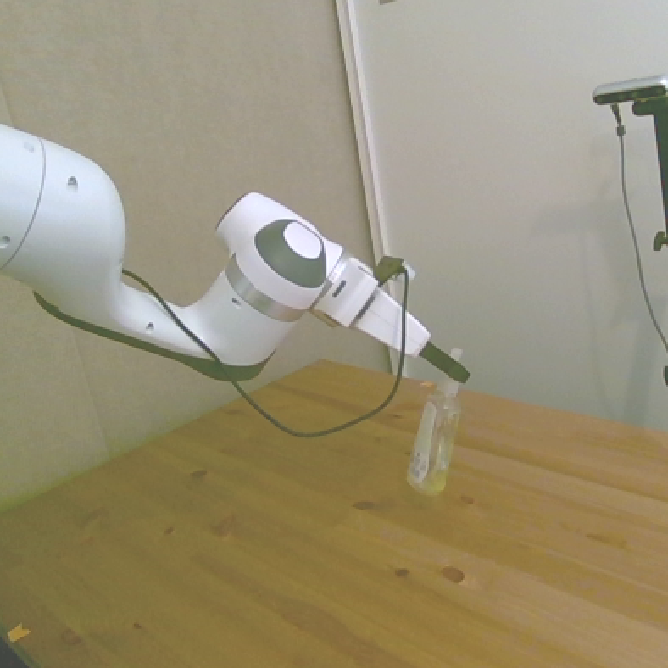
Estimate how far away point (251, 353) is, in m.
0.695
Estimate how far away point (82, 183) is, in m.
0.499
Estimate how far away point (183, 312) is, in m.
0.687
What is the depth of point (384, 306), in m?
0.730
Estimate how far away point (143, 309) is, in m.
0.623
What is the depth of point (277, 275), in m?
0.662
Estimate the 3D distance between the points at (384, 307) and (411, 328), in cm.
3.7
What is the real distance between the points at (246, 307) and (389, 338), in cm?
15.7
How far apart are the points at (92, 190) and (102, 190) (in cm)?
0.9
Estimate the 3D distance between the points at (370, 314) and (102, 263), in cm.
28.6
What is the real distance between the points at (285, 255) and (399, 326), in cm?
15.0
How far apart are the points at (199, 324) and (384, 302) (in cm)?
19.5
